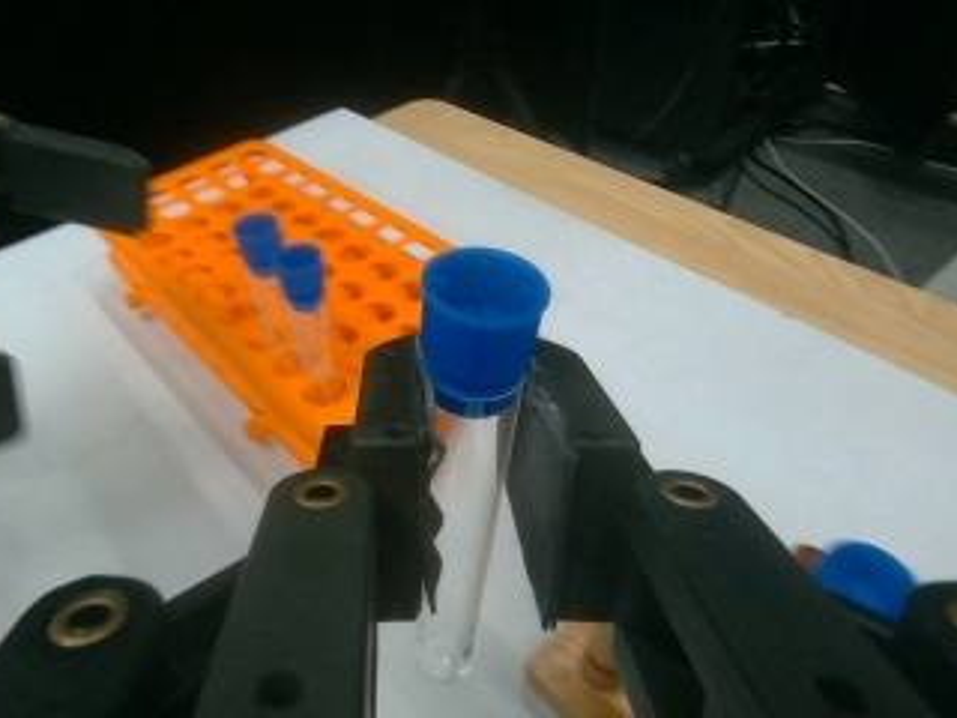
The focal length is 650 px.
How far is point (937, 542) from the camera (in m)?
0.244
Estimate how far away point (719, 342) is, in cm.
32.9
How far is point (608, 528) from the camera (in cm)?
7.6
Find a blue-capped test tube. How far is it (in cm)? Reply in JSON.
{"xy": [300, 261], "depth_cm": 21.3}
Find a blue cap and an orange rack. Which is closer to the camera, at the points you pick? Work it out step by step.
Blue cap: pixel (485, 288), depth ≈ 7.0 cm
Orange rack: pixel (180, 264), depth ≈ 33.6 cm
Compare the depths: 7.0 < 33.6
Closer: blue cap
